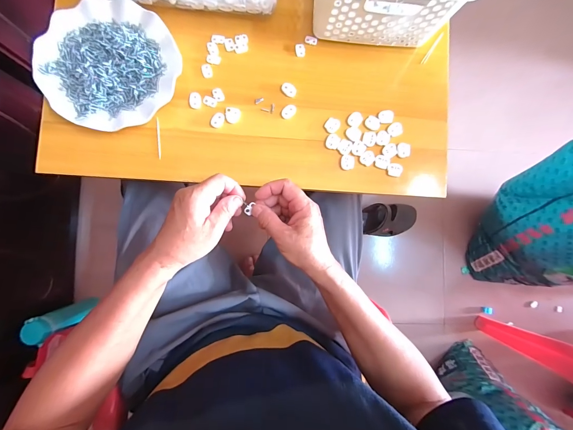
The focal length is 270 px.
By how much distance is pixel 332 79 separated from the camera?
413mm

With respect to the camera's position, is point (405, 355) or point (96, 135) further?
point (96, 135)

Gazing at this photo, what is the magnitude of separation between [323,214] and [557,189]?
20.34 inches

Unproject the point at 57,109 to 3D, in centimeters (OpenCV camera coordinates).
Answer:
(-30.8, -14.2, 36.6)

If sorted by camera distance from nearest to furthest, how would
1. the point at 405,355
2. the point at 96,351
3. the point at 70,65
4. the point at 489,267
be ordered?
the point at 96,351, the point at 405,355, the point at 70,65, the point at 489,267

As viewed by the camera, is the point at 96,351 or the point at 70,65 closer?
the point at 96,351

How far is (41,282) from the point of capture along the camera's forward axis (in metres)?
0.699

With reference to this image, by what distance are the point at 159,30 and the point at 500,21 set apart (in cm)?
113.5

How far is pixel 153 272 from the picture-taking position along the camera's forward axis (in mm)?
303

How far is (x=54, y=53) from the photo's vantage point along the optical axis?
0.372 m

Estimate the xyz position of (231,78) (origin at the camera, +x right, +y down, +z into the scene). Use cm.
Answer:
(-8.3, -20.4, 40.7)

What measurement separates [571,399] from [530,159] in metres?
0.866

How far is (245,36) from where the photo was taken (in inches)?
16.20

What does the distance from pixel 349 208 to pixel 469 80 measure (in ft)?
2.800

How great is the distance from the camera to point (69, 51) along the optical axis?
1.240 feet

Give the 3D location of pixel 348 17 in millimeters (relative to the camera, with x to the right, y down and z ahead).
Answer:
(82, -261, 359)

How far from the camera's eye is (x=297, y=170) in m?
0.414

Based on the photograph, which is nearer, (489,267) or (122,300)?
(122,300)

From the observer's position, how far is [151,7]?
38.9 centimetres

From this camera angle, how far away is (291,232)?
0.339m

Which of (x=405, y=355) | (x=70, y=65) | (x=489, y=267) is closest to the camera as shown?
(x=405, y=355)

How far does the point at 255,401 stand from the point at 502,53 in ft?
4.094

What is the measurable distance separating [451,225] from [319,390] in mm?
809
